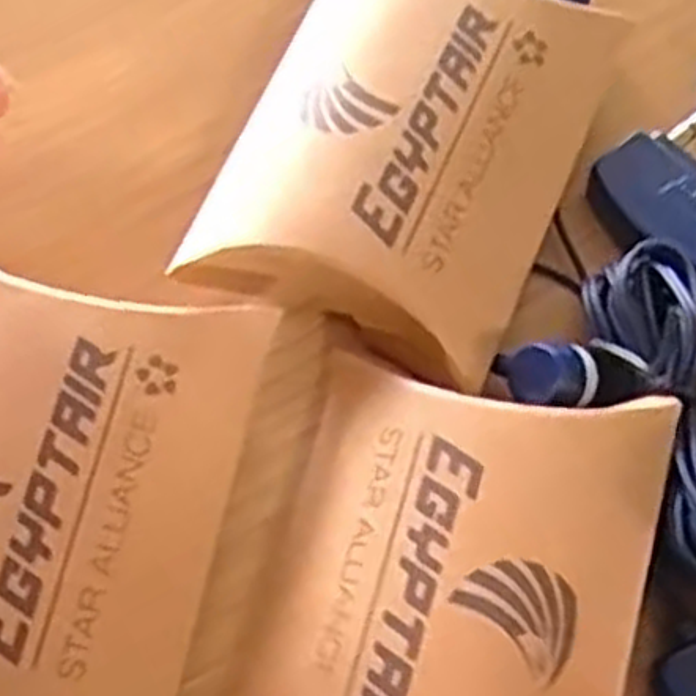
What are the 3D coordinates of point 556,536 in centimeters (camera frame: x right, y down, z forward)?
(3.0, 2.7, 15.9)

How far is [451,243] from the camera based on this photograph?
0.18 m

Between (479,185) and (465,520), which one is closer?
(465,520)

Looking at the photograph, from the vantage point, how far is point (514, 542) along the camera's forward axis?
15.8 centimetres

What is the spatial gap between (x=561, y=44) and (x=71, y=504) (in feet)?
0.38

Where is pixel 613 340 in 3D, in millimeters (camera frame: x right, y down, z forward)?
(43, -1, 179)

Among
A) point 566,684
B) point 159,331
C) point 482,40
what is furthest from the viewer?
point 482,40

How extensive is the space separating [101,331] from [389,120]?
5.9 centimetres

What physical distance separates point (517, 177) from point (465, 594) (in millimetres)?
74

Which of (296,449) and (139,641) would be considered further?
(296,449)

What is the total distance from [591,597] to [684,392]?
36mm

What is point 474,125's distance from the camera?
0.19 m

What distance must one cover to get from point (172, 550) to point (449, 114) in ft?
0.28

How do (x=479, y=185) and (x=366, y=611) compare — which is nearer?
(x=366, y=611)

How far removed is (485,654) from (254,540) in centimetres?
4.5

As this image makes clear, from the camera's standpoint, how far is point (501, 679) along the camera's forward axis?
0.493 ft

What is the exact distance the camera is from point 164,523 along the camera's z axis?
164 millimetres

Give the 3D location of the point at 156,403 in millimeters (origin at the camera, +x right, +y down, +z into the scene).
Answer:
(-29, 9, 169)

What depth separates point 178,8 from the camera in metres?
0.22

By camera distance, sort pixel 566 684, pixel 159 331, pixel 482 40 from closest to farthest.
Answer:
pixel 566 684, pixel 159 331, pixel 482 40

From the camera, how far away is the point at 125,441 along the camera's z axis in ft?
0.55

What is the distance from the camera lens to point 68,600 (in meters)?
0.16

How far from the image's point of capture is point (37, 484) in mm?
162
